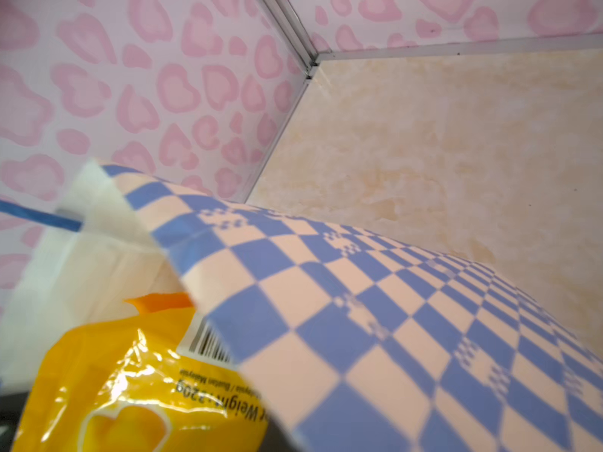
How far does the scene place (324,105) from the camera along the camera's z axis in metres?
0.46

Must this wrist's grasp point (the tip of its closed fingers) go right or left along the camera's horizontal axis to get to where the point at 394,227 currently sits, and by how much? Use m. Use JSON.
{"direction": "right", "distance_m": 0.117}

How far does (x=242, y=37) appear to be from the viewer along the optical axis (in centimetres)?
47.2

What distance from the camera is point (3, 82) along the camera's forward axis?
0.31 meters

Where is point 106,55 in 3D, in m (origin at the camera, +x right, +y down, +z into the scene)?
(-0.278, -0.229, 0.362)

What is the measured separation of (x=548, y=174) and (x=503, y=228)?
6.2 centimetres

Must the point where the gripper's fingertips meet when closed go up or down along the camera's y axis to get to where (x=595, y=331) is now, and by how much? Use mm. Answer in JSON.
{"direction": "down", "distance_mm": 26}

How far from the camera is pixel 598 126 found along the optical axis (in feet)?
0.77

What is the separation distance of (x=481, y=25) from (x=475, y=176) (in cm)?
20.2

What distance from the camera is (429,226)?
29.2 cm

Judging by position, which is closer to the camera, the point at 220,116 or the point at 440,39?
the point at 440,39

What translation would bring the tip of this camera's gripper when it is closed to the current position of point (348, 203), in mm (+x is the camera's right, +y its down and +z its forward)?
(68, -80, 270)

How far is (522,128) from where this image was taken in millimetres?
271

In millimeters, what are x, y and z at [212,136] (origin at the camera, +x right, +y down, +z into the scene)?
(-176, -166, 500)

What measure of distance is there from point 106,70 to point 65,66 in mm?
44

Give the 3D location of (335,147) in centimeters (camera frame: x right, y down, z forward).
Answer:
(5.6, -11.8, 41.2)

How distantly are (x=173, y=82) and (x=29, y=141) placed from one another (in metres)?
0.21

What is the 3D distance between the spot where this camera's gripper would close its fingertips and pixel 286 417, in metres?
0.06

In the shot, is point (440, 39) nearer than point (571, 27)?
No

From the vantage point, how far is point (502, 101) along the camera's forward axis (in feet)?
0.95

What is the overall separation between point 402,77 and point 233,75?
0.31m

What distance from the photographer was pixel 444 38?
14.57 inches

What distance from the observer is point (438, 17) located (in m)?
0.35

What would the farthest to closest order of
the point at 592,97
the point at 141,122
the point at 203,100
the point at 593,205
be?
the point at 203,100
the point at 141,122
the point at 592,97
the point at 593,205

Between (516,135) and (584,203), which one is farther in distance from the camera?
(516,135)

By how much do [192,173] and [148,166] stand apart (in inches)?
3.06

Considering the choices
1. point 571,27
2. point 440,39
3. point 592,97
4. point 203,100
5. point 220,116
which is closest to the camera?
point 592,97
